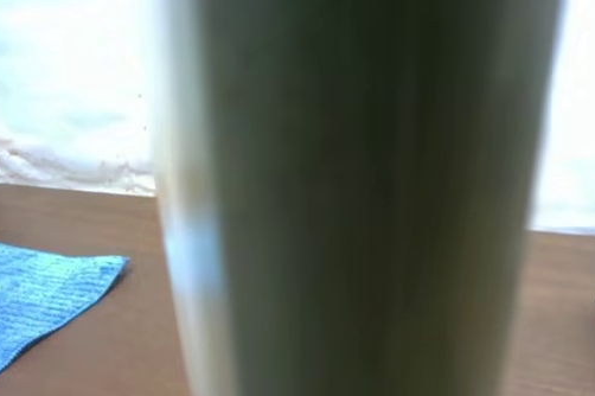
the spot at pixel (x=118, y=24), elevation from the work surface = 10 inches.
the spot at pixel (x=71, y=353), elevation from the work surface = 0 inches.
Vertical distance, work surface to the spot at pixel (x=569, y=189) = 2 inches.
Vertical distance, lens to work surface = 9 inches.
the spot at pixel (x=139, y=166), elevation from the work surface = 2 inches.
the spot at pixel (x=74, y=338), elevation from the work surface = 0 inches.
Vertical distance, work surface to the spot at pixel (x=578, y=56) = 8 inches.
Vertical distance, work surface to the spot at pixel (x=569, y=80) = 7 inches.
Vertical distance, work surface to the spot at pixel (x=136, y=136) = 4 inches.
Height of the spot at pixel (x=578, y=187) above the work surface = 2 inches.
